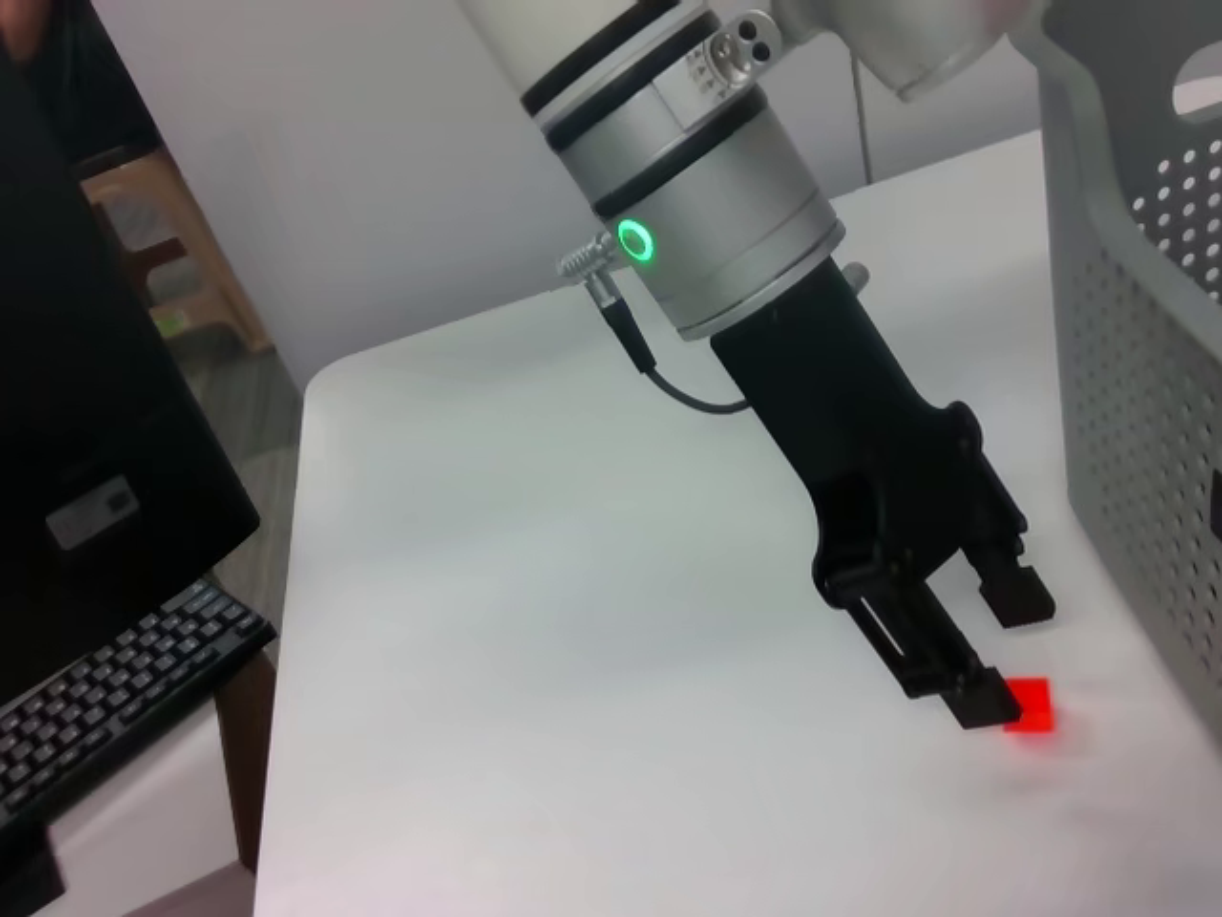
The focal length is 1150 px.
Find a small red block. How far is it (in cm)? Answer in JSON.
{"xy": [1032, 707], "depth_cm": 37.5}
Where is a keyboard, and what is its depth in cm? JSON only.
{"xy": [117, 707], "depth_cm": 77.9}
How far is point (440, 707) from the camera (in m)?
0.46
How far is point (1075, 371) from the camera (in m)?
0.39
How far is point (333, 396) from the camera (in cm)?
66.3
